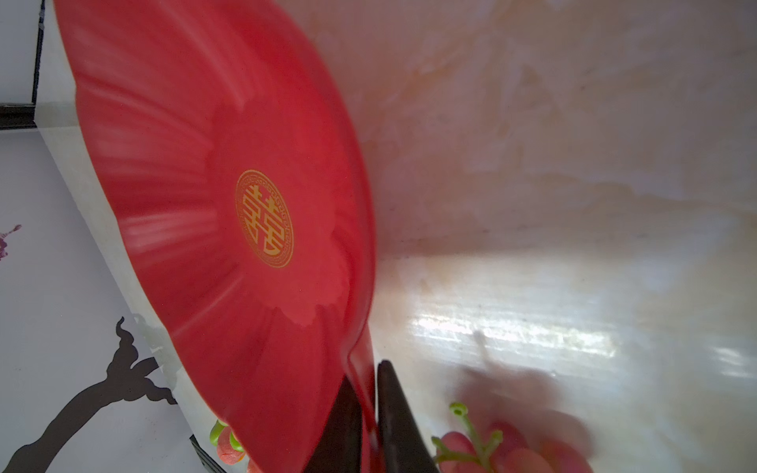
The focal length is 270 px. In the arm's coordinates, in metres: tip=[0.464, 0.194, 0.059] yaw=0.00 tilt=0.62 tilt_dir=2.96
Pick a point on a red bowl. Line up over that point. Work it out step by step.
Red bowl: at (217, 129)
Where the gripper would land: (416, 311)
Gap right in the image ≈ -0.132 m
Gap up in the image ≈ 0.074 m
Image right, in the arm's axes = (cos(yaw), sin(yaw)) = (cos(0.00), sin(0.00)) = (1.000, 0.000)
Image up, in the arm's axes = (-sin(yaw), cos(yaw)) = (0.000, 1.000)
Move = gap right · image right + gap up · image up = -0.132 · (1.000, 0.000) + 0.074 · (0.000, 1.000) = (-0.132, 0.074) m
Goal = tip + move = (0.464, 0.194) + (-0.132, 0.074) = (0.332, 0.268) m
Length of the move = √((-0.132)² + 0.074²) = 0.151 m
Lined up to begin with (within 0.02 m)? 0.151 ≥ 0.02, so no
